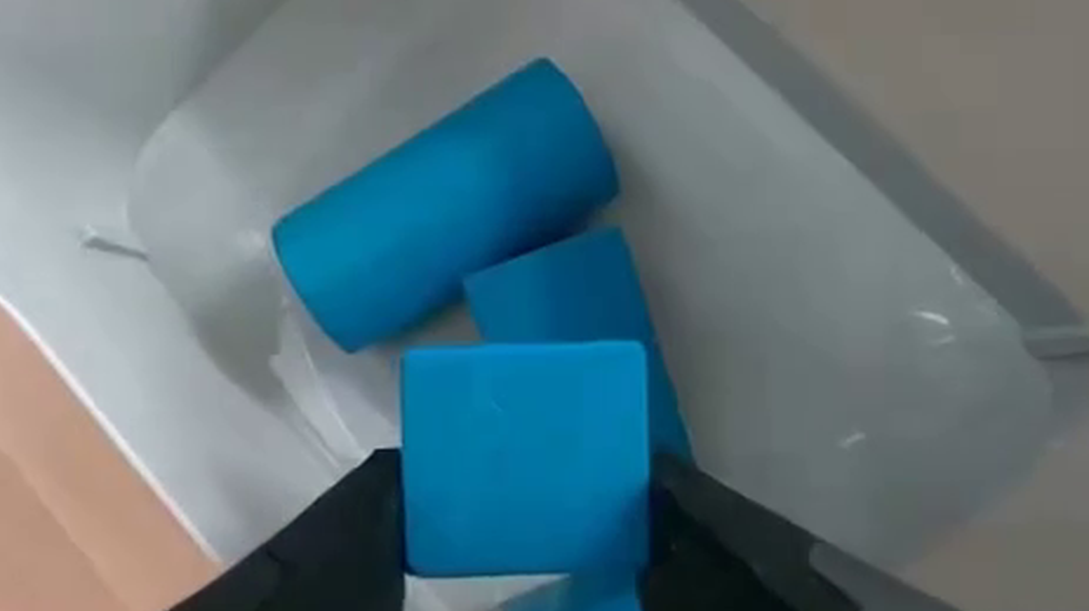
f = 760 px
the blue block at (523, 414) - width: 1.1 in
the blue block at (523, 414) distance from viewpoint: 3.5 in
